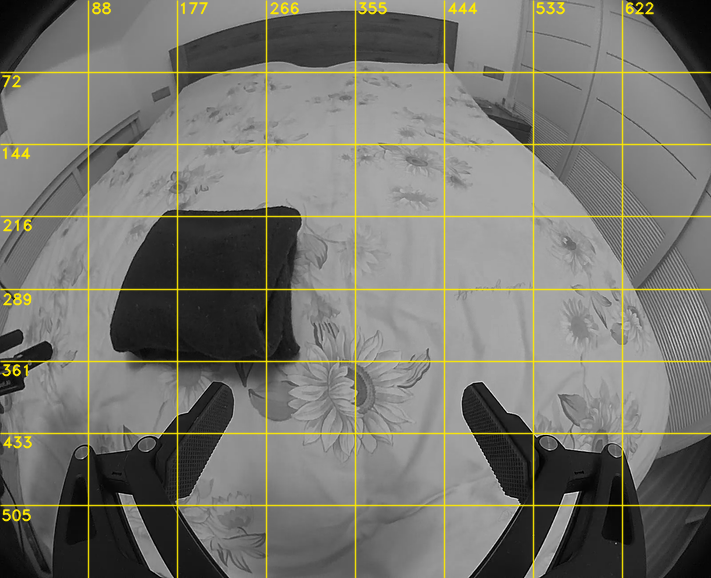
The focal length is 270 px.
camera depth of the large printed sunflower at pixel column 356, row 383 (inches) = 11
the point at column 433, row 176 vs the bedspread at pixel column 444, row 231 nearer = bedspread at pixel column 444, row 231
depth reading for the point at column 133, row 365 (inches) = 11
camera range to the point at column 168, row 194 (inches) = 20
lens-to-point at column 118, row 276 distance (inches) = 15
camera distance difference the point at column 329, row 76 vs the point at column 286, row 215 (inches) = 27
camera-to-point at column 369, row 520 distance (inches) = 8
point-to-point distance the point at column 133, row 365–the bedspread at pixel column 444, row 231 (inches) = 20
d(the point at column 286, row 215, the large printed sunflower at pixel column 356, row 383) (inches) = 9
